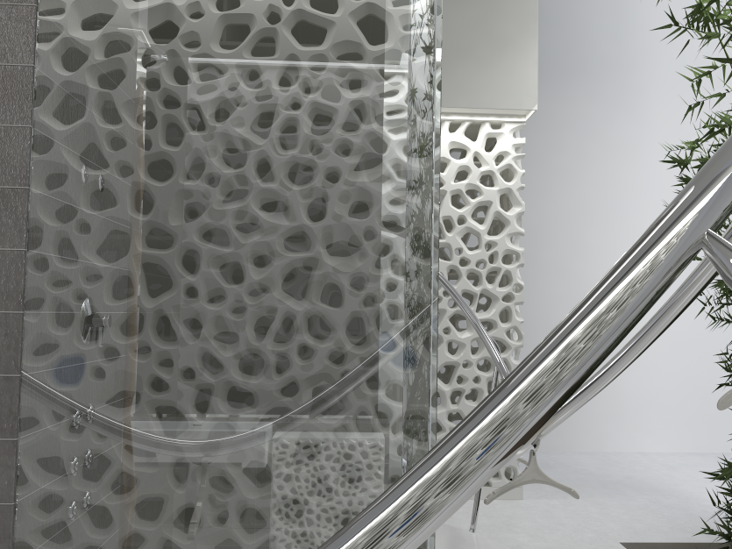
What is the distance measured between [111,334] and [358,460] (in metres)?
0.59

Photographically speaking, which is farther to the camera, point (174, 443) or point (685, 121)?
point (685, 121)

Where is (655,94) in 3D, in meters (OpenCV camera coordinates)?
(3.33, -2.07, 8.82)

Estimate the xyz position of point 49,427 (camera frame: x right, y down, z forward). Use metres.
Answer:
(-0.67, 0.32, 1.67)

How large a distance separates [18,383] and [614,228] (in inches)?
313

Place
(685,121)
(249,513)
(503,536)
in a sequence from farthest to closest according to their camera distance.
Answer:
(685,121) > (503,536) > (249,513)

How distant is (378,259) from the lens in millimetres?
1699

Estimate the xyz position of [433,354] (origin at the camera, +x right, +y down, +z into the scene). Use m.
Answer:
(0.15, 0.17, 1.69)

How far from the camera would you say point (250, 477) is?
65.7 inches

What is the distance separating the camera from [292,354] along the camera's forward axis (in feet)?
5.53

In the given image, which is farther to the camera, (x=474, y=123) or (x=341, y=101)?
(x=474, y=123)

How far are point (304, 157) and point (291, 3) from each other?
13.6 inches

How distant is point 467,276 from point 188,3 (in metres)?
5.25

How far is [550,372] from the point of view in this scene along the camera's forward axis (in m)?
0.76

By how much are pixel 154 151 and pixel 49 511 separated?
79 cm

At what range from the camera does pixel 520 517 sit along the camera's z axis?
18.8 ft

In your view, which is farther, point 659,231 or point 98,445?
point 98,445

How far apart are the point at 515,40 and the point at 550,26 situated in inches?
121

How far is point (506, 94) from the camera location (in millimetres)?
6064

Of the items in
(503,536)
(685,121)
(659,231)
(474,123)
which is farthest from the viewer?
(685,121)

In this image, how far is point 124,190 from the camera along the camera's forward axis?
1.69 m

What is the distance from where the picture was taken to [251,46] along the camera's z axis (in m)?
1.72

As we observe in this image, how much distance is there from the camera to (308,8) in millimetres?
1723
